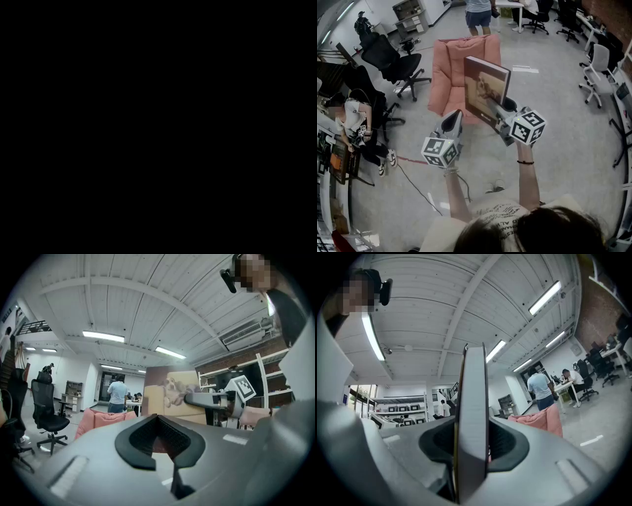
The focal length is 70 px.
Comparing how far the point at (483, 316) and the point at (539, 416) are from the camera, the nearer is the point at (539, 416).
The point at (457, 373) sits 3.4 metres from the camera.
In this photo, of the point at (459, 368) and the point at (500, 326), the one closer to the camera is the point at (500, 326).
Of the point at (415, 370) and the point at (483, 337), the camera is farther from the point at (415, 370).
